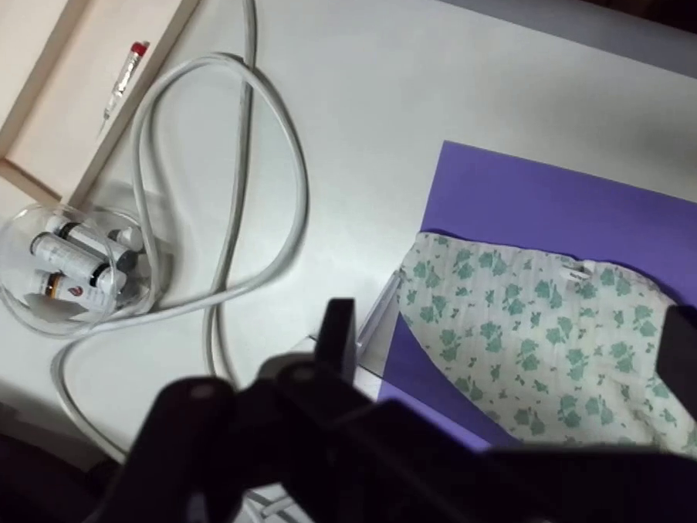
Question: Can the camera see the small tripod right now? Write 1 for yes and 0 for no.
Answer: 0

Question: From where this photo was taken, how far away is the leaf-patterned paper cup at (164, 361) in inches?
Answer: Leaf-patterned paper cup not visible

Question: Where along the depth axis is the purple sheet at (587, 202), counting from the camera in inches?
Answer: 17.7 inches

Question: How far does the wooden tray at (39, 79) lie from the point of view of this shot in inches?
Answer: 21.9 inches

